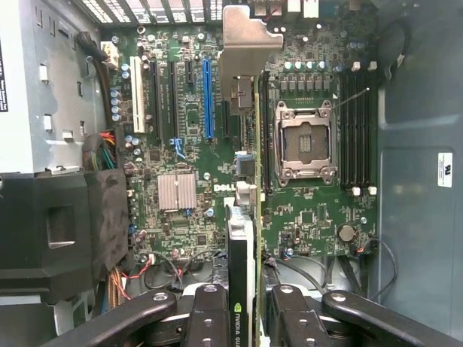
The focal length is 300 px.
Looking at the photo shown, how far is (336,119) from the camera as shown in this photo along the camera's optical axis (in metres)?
0.362

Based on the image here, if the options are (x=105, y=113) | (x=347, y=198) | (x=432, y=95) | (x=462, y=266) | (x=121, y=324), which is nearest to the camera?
(x=121, y=324)

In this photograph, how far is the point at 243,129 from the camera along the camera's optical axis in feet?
1.169

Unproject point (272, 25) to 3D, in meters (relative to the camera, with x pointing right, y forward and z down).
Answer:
(0.048, 0.344, -0.172)

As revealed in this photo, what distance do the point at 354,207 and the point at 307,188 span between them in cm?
6.6

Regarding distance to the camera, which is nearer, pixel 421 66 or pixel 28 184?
pixel 28 184

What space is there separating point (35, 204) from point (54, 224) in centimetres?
2.3

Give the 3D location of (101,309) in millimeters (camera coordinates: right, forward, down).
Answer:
(-136, 304, 142)

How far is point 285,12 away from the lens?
1.086 feet

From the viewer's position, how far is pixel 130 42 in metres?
0.345

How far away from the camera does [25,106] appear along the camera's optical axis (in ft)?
0.680

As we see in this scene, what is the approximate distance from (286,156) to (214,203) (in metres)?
0.105

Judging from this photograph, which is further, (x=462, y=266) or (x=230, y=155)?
(x=230, y=155)

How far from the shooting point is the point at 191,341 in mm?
73

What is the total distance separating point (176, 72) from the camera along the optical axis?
0.349 meters

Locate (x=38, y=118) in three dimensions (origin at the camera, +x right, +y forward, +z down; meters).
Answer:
(-0.145, 0.219, -0.041)

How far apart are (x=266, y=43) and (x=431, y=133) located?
23.0cm

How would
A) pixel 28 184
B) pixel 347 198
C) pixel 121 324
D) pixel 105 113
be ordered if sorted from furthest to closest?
pixel 347 198
pixel 105 113
pixel 28 184
pixel 121 324

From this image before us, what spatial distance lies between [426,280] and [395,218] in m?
0.074

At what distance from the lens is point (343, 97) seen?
36.0 cm

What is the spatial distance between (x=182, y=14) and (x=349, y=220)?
313mm

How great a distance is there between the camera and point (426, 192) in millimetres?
285
